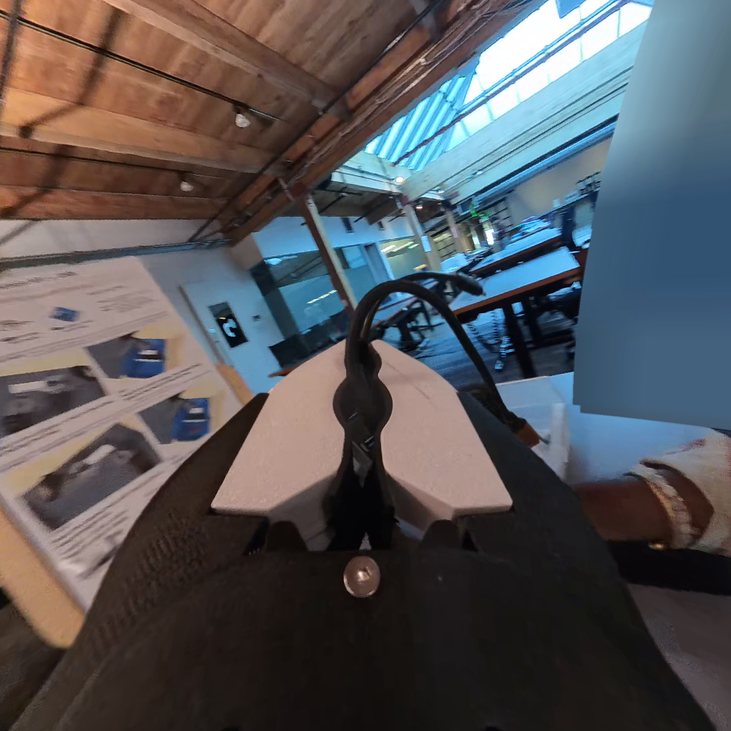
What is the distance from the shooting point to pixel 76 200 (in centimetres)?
344.2

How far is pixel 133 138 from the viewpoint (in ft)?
9.296

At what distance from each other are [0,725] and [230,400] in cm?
223.1

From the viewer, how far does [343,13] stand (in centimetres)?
281.2

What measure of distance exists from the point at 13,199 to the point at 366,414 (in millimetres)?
4833

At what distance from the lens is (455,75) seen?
3422mm

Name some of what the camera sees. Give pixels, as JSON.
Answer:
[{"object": "orange plug", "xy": [524, 431]}, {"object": "cables", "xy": [367, 312]}]

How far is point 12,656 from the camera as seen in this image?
182.3 cm

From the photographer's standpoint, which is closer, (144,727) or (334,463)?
(144,727)

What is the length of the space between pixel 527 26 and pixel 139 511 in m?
6.860

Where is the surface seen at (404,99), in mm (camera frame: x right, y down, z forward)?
(466, -3175, 3662)

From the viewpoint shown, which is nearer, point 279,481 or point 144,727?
point 144,727

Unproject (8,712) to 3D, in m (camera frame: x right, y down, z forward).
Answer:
(-1.666, 1.618, 1.430)

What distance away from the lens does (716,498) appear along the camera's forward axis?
0.273 metres

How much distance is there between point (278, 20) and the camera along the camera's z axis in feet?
8.554

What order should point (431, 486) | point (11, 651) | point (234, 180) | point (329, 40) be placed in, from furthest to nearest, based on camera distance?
point (234, 180), point (329, 40), point (11, 651), point (431, 486)

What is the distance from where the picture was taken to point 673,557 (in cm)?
29.8

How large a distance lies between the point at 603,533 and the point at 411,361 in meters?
0.343
